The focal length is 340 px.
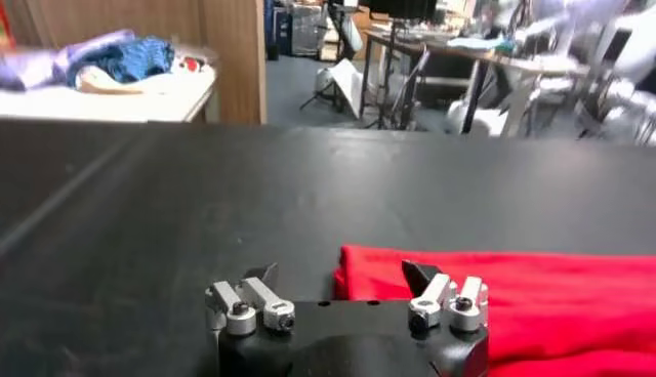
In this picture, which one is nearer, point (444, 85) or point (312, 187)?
point (312, 187)

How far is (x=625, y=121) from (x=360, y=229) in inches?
77.48

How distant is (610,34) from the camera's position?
1.65 metres

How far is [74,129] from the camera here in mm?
472

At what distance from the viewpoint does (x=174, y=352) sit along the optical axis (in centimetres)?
19.7

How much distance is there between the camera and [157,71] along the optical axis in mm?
689

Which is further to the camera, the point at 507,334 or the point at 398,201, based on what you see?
the point at 398,201

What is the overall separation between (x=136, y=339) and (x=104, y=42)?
2.369ft

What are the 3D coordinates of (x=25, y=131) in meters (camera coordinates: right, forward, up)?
(-0.410, 0.451, 0.078)

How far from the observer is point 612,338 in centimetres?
20.7

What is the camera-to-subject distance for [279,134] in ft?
1.68

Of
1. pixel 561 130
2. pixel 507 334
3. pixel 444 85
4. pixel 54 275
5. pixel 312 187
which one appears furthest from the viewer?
pixel 444 85

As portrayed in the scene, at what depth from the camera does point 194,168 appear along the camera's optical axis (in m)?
0.40

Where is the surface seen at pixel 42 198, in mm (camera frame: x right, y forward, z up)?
(-275, 321, -8)

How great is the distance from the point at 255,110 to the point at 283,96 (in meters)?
2.84

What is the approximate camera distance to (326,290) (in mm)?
251

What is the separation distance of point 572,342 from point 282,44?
260.38 inches

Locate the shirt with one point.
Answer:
(543, 308)
